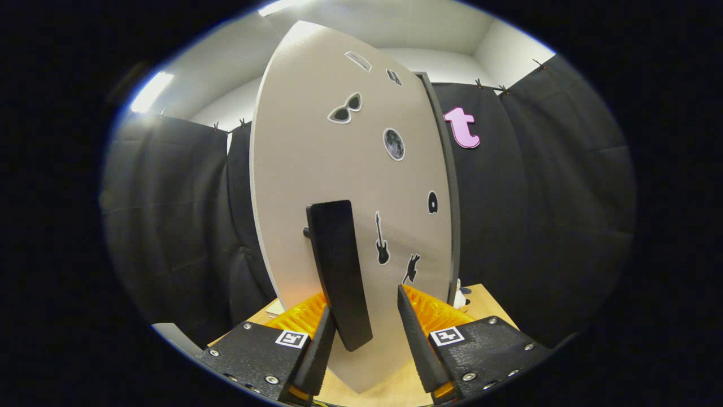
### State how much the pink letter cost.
Can't tell from the photo

### Please determine how far apart pixel (475, 105) and the wooden tabletop at (486, 302) are.
about 119.7 centimetres

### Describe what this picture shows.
A two-fingered gripper with orange parts is in front of a pale door-like panel with a black handle and several stickers, with black curtains and a pink letter t behind it.

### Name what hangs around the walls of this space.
Black curtains

### how far away is the wooden tabletop at (486, 302) from the camera in this shot
about 58.4 centimetres

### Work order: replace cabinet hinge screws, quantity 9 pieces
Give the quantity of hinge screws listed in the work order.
The work order lists 9 pieces.

### Find the distance between pixel (477, 221) and the camera.
about 86.3 centimetres

